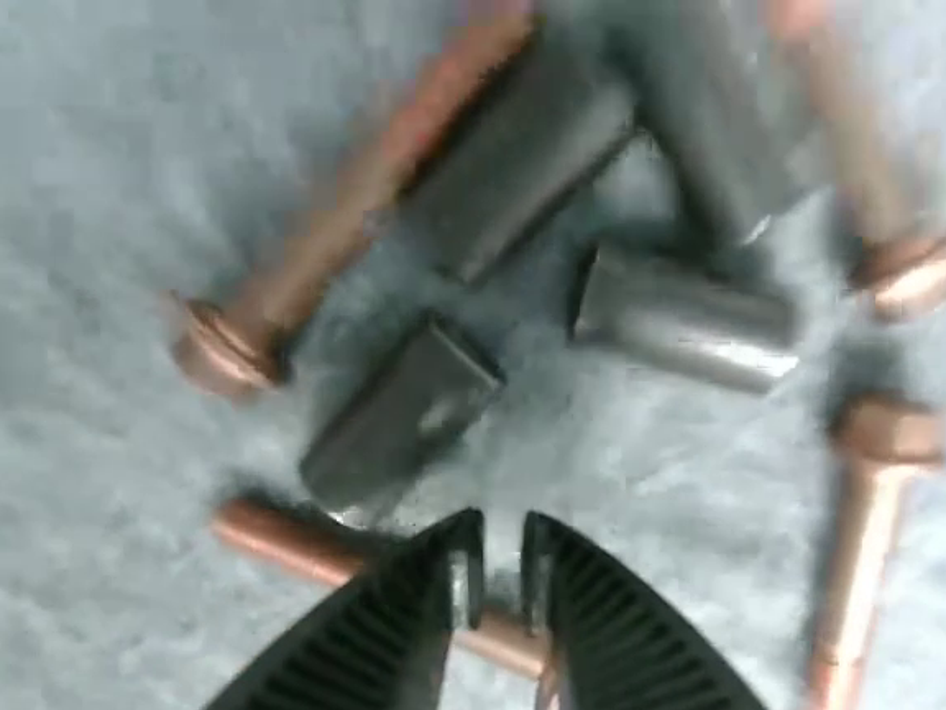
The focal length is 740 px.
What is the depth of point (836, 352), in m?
0.13
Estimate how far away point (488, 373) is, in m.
0.13
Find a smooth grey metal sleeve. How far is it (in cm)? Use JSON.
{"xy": [646, 308], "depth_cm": 11.7}
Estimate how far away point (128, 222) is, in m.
0.12
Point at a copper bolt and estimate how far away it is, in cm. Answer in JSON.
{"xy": [890, 439], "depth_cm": 12.3}
